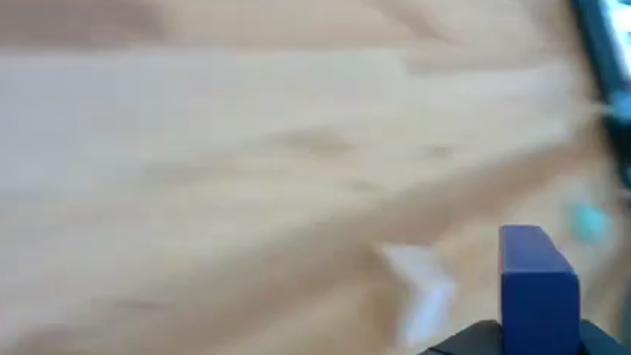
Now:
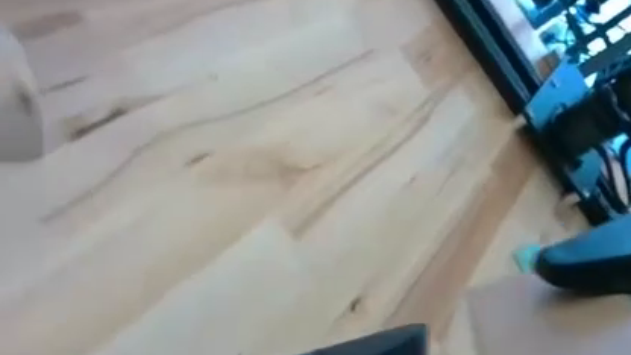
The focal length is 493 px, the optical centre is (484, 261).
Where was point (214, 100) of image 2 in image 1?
out of view
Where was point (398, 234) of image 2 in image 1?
[486, 126]
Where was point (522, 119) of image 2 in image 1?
[606, 110]
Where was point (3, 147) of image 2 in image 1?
out of view
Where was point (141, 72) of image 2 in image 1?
out of view
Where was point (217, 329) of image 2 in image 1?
[338, 97]
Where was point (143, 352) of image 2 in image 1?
[284, 76]
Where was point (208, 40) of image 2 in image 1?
out of view
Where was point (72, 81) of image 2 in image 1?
out of view
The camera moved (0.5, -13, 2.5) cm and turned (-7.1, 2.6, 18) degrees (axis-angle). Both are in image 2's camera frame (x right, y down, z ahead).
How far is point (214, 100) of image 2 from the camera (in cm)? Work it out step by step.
Match in image 1: out of view, so can't triangulate
Estimated depth ≈ 28.4 cm
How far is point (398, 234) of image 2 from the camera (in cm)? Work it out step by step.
Match in image 1: (486, 126)
Lens distortion: small
Corrected for the turn = (486, 126) rotated by (7.1, -2.6, -18) degrees = (410, 68)
Shift in y = 68 − 234 = -166 px
Pixels from centre = 68 − 261 = -193 px
Depth = (focal length × move down − pixels from centre × move ahead) / shift = (493 × (-13) − (-193) × 2.5) / (-166) = (-6409 − (-482.5)) / (-166) = -5926.5 / (-166) = 35.7 cm
